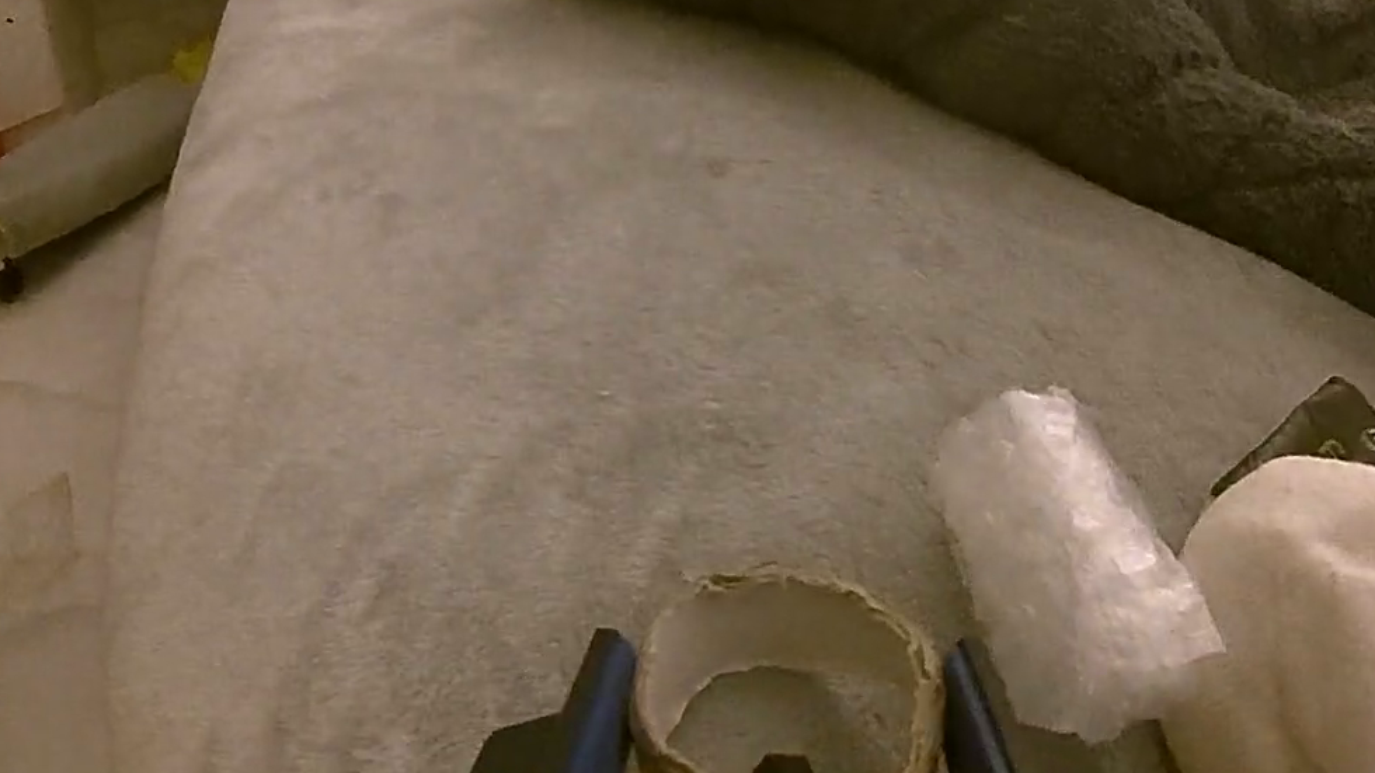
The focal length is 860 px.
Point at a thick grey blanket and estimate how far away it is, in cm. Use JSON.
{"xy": [1194, 68], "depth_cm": 27.0}
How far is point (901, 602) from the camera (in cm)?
16.0
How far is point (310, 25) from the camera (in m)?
0.346
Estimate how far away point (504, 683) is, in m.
0.140
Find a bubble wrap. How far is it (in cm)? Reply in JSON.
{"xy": [1092, 619], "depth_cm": 12.7}
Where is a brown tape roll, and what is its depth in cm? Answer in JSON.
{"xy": [758, 619], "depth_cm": 13.8}
